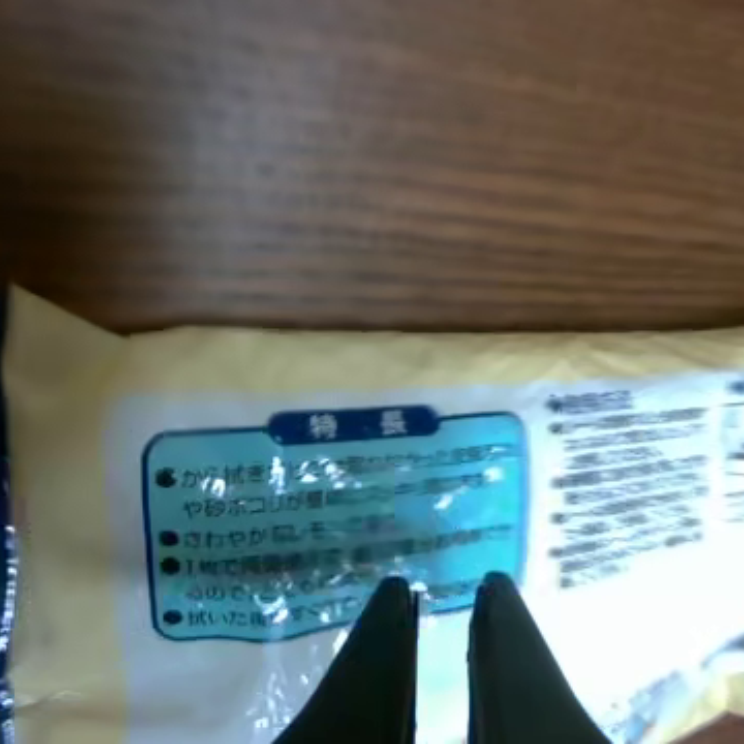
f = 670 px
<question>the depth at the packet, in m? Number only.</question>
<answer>0.113</answer>
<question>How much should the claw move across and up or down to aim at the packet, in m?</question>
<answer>0.028 to the left, 0.008 up</answer>
